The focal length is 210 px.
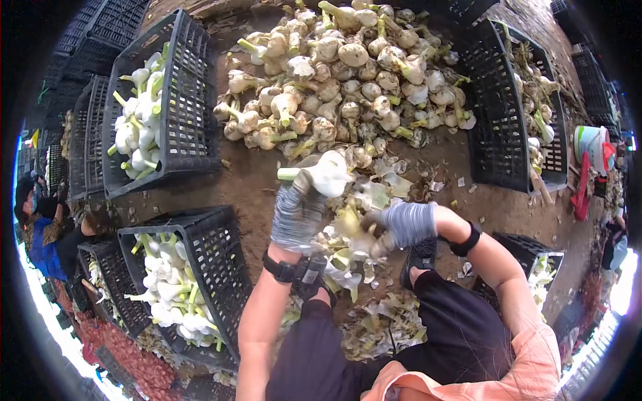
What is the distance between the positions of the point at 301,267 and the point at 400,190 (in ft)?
1.055

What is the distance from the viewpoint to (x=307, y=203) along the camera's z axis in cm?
33.2

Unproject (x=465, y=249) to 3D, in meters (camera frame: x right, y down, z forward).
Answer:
(0.220, 0.073, 0.271)

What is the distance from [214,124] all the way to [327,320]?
559 mm

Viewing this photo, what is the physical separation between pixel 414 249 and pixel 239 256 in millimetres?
484

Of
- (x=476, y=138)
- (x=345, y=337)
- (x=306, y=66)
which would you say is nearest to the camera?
(x=306, y=66)

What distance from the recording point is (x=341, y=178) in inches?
10.14

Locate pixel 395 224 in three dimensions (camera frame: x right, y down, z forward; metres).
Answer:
(0.104, 0.032, 0.303)

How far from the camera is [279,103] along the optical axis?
14.68 inches

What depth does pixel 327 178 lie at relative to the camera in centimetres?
26.1

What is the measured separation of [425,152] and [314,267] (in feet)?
1.317

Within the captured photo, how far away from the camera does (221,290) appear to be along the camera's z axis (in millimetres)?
413

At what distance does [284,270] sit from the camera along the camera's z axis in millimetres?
306

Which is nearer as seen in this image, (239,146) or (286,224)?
(286,224)

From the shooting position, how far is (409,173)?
1.656 feet

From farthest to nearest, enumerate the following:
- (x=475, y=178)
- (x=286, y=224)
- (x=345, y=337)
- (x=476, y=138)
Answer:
(x=345, y=337) → (x=475, y=178) → (x=476, y=138) → (x=286, y=224)

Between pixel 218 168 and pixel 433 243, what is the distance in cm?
59.0

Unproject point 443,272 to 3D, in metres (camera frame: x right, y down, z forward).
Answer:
(0.378, 0.226, 0.575)

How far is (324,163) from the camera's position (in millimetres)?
254

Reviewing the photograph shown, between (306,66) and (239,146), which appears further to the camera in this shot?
(239,146)

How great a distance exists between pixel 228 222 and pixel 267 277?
26.4 cm

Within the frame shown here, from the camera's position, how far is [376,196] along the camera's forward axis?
1.527 ft
